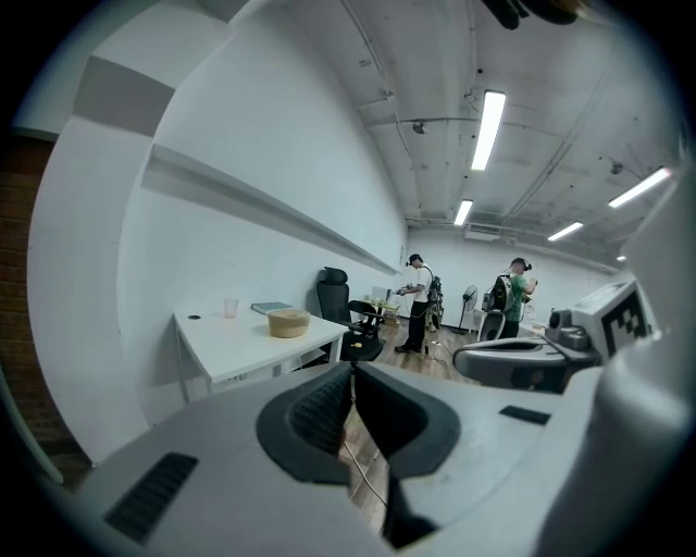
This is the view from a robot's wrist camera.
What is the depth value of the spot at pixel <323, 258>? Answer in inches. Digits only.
67.7
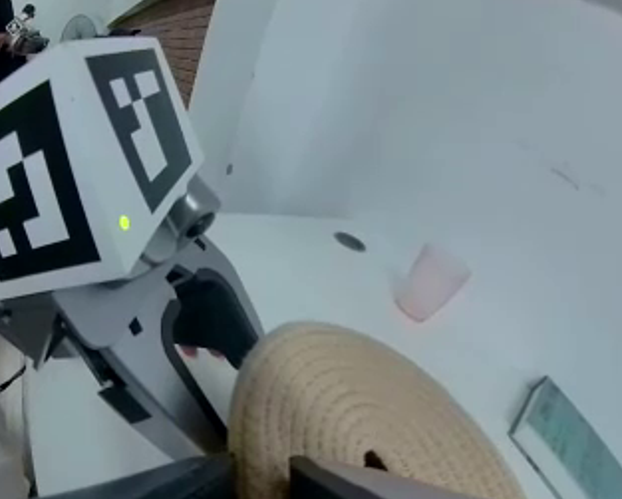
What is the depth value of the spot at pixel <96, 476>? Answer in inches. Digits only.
4.8
